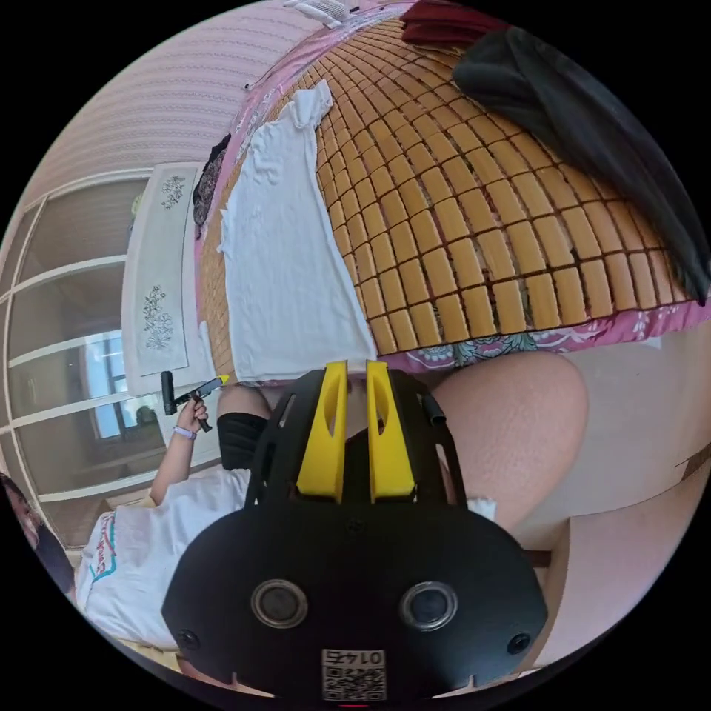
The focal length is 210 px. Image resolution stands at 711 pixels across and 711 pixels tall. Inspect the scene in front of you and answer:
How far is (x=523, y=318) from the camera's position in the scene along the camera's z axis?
0.142 m

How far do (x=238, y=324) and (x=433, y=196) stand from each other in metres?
0.596

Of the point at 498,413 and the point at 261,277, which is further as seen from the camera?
the point at 261,277

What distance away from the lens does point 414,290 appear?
203 mm

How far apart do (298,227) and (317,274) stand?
0.365 feet

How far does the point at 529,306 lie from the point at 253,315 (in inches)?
21.02

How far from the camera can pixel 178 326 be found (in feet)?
3.865

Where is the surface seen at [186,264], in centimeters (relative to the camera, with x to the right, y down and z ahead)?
(-132.6, -77.5, 120.1)

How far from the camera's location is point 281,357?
15.90 inches

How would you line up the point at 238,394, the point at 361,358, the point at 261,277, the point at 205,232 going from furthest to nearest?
the point at 205,232 → the point at 238,394 → the point at 261,277 → the point at 361,358

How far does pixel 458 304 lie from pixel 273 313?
0.350 m

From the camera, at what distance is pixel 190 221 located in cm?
116.4

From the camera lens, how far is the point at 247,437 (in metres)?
0.524

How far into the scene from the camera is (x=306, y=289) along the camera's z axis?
31.7 cm

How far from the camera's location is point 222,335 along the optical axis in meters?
0.754

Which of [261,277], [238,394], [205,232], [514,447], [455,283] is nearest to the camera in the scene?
[514,447]

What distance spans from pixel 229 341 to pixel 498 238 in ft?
2.606

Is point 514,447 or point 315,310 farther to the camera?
point 315,310

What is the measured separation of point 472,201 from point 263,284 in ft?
1.390

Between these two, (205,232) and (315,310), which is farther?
(205,232)

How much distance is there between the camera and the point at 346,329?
273 millimetres

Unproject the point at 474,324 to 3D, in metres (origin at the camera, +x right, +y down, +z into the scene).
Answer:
(0.111, -0.035, 0.173)

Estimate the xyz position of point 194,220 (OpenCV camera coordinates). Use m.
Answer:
(-1.247, -1.104, 1.090)
